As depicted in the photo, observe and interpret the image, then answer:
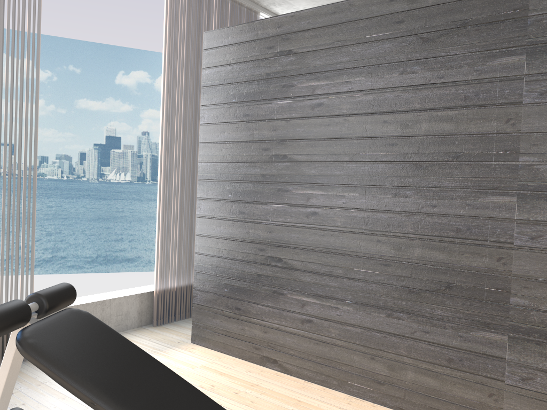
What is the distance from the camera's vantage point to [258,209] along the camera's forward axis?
9.65 feet

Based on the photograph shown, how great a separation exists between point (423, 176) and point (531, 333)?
838mm

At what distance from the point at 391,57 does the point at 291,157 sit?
0.78 m

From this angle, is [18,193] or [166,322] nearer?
[18,193]

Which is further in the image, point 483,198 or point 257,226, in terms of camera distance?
point 257,226

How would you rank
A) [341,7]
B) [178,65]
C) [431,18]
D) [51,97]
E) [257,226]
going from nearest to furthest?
[431,18] → [341,7] → [257,226] → [178,65] → [51,97]

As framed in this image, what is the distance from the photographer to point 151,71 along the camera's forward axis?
31379 millimetres

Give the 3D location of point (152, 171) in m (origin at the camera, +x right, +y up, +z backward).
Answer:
(-8.10, 2.24, -31.72)

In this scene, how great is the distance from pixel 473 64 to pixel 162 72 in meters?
2.27

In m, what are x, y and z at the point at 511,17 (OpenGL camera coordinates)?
(1.05, 0.83, -2.09)

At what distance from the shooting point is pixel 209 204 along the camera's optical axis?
3190mm

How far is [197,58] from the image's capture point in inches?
150

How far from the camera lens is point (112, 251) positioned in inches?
1219

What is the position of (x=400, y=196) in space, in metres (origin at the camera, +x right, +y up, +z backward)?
(0.64, 0.04, -2.40)

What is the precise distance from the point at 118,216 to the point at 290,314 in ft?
98.4

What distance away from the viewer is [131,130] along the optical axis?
31053 millimetres

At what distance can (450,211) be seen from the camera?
2.25 metres

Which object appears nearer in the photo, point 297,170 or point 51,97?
point 297,170

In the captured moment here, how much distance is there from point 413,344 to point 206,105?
78.0 inches

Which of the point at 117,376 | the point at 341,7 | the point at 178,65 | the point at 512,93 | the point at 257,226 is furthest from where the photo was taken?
the point at 178,65

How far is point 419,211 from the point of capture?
7.66 feet

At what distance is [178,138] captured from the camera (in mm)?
3718

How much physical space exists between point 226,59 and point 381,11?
1.08 metres
